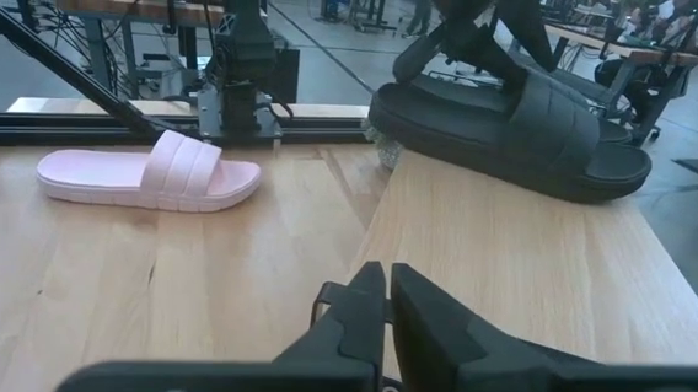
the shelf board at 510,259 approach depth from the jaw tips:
12.3 cm.
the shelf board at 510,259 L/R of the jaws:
Right.
